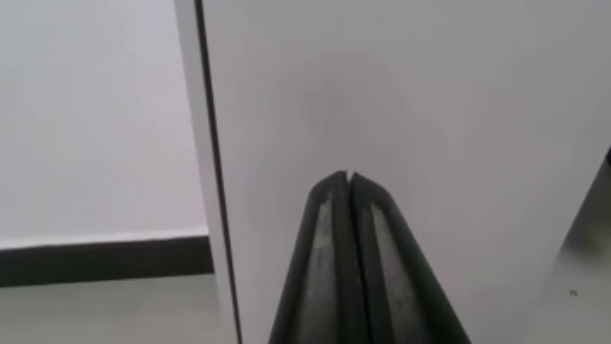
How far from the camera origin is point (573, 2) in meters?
0.243

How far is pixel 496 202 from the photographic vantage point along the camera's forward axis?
31.6 cm

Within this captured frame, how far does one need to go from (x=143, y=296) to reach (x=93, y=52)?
29.6cm

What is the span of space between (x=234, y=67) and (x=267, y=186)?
67 millimetres

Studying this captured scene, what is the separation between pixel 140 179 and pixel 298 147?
1.193ft

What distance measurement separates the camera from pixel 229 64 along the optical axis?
23.6cm

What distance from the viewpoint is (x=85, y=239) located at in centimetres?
63.1

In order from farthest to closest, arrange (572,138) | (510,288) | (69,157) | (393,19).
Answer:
(69,157) → (510,288) → (572,138) → (393,19)

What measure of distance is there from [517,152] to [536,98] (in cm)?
3.2

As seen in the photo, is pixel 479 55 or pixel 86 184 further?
pixel 86 184

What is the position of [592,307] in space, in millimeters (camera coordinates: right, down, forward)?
(265, 125, 511)

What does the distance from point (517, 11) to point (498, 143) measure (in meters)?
0.071

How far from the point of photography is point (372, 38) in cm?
23.9

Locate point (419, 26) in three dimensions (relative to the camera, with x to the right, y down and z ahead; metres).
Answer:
(0.047, -0.060, 0.240)

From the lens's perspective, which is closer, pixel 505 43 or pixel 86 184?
pixel 505 43

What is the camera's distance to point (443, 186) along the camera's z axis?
0.988 ft

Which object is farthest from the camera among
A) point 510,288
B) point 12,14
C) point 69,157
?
point 69,157

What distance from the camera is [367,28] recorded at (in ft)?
0.773

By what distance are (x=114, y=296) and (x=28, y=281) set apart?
0.103 metres

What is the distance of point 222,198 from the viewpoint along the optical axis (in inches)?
11.11

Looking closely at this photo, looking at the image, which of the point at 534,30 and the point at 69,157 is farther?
the point at 69,157

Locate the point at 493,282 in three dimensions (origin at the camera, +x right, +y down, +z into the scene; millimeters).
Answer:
(124, 74, 367)

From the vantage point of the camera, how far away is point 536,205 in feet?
1.063
